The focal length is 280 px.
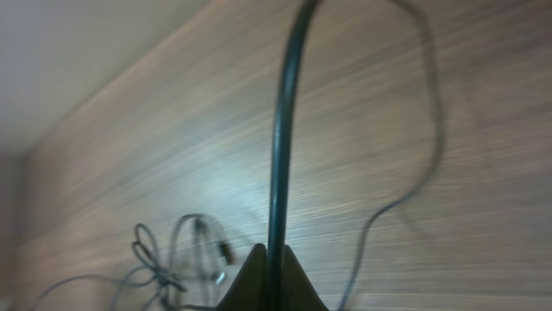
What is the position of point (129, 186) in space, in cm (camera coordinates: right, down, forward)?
(-27.3, 6.0, 53.0)

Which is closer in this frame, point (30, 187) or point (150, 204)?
point (150, 204)

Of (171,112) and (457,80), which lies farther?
(171,112)

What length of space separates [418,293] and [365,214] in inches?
3.37

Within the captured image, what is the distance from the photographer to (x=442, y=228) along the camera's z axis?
26.0cm

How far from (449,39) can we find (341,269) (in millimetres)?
261

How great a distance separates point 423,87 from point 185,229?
0.377 meters

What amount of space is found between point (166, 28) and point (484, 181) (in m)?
0.540

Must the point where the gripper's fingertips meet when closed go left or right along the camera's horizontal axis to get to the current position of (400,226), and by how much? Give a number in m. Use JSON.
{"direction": "right", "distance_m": 0.127}

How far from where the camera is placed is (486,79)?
0.256 m

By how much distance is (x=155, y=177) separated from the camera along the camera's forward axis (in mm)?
491

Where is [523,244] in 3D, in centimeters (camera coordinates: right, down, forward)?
(20.6, 7.4, 22.9)

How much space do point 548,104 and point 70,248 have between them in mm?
823

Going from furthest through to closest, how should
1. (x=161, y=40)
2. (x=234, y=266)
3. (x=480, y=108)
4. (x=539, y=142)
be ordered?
1. (x=161, y=40)
2. (x=234, y=266)
3. (x=480, y=108)
4. (x=539, y=142)

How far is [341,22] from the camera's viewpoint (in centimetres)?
34.1

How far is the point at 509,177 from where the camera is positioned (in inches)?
9.39

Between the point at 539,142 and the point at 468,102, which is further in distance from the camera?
the point at 468,102

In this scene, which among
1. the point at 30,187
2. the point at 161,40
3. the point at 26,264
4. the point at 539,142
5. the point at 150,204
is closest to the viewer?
the point at 539,142

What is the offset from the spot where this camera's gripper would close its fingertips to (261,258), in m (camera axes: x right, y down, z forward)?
(-0.003, -0.005, -0.015)

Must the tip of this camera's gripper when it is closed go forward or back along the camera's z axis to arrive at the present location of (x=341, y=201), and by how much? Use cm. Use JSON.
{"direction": "forward", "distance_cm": 21.8}

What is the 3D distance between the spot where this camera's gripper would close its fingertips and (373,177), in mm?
230

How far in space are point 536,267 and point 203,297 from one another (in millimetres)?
374

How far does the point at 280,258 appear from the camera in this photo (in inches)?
3.09

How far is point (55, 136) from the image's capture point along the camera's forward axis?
73.6cm

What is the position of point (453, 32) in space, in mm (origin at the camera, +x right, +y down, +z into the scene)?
(179, -121, 275)

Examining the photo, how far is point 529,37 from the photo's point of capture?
24.4 centimetres

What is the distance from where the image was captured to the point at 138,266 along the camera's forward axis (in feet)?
1.589
